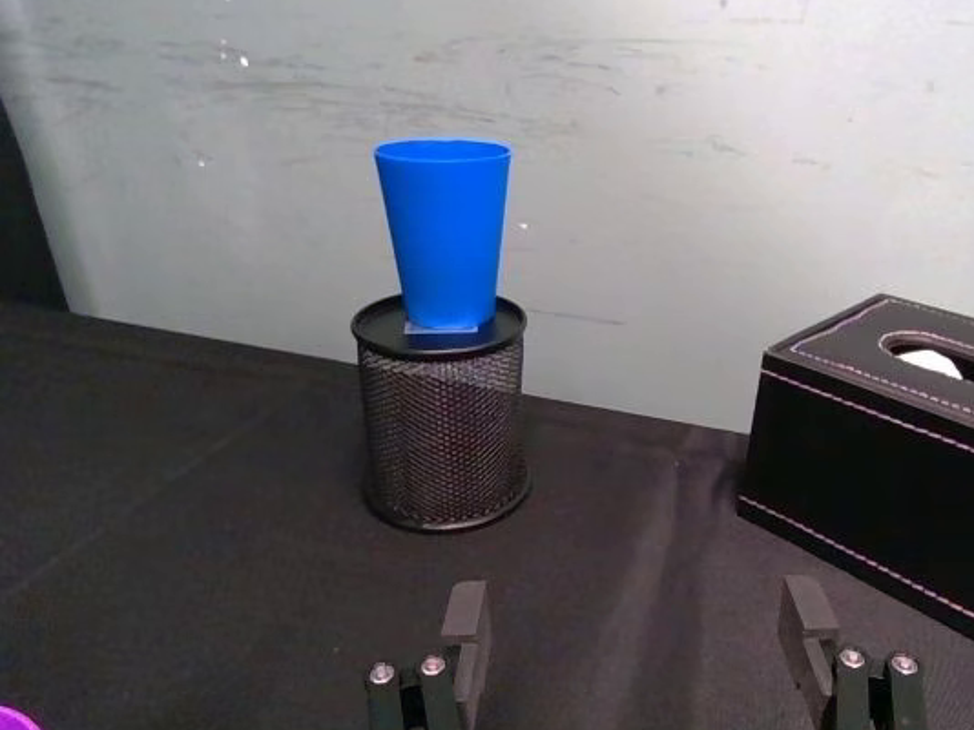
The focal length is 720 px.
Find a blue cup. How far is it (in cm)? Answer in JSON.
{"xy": [444, 187], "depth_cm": 30.9}
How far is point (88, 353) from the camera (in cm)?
52.1
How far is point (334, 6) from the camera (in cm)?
69.4
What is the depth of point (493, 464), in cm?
35.2
